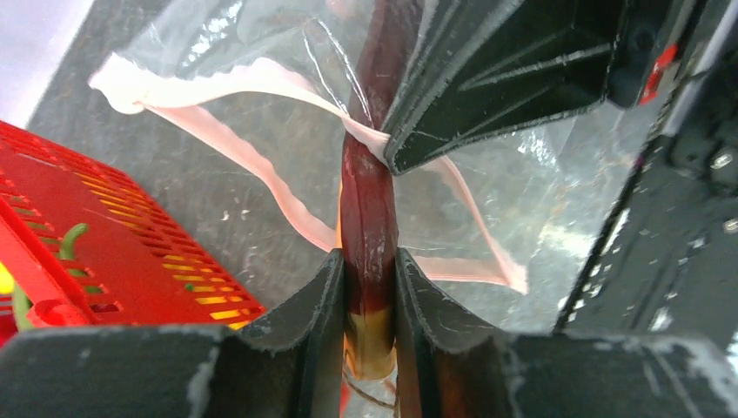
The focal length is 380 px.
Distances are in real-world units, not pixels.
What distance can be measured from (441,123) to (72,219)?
278 mm

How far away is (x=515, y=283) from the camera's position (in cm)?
34.8

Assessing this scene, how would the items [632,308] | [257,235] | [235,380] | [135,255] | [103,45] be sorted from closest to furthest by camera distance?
[235,380] < [135,255] < [632,308] < [257,235] < [103,45]

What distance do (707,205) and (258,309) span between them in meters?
0.42

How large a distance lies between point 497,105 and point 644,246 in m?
0.28

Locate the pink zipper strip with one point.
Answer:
[252,161]

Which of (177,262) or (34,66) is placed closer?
(177,262)

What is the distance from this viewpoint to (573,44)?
12.0cm

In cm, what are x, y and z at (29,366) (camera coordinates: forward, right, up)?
(3.2, -3.0, -1.4)

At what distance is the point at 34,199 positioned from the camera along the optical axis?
25.4 centimetres

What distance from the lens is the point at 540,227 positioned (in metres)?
0.35

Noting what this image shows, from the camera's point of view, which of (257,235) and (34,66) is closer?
(257,235)

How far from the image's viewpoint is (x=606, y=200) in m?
0.34

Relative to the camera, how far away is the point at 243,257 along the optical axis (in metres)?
0.41

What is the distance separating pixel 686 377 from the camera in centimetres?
3.1

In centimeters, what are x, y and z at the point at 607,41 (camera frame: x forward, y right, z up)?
(11.7, 7.3, 5.3)

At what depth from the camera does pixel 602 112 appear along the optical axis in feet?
1.15

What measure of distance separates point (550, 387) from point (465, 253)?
0.34 metres
